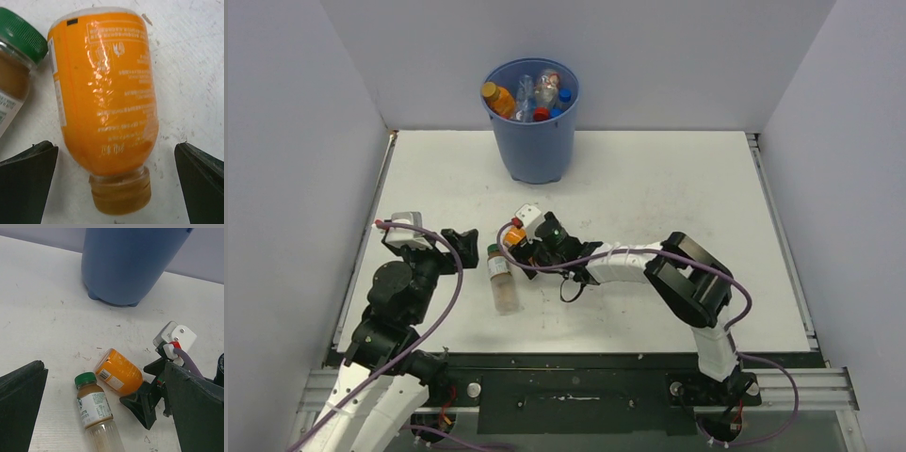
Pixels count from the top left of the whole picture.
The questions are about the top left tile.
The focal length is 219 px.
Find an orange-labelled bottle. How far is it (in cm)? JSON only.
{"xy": [106, 95], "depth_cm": 11.3}
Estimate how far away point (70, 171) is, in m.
0.17
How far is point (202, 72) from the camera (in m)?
0.18
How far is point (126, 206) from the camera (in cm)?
13.1
